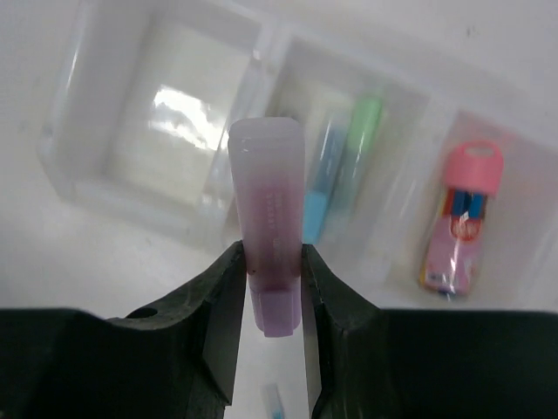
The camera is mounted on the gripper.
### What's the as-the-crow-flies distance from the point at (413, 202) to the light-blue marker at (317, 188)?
Just about 8.6 cm.

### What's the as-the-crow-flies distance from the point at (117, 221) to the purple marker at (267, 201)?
Just about 22.9 cm.

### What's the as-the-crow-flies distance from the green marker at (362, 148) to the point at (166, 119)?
Just about 17.1 cm.

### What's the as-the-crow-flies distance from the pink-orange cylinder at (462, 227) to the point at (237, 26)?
Just about 23.1 cm.

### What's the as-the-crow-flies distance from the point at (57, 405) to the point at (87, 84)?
Just about 24.7 cm.

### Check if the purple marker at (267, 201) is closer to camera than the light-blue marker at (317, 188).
Yes.

